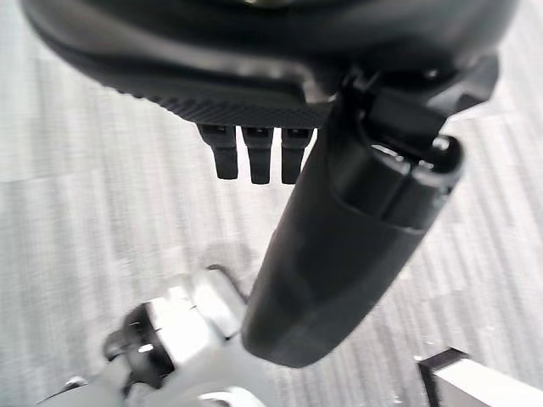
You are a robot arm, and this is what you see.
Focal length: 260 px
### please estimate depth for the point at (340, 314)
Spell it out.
Nine centimetres

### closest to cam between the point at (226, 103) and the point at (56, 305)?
The point at (226, 103)

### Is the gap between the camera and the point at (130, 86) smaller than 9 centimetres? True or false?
True

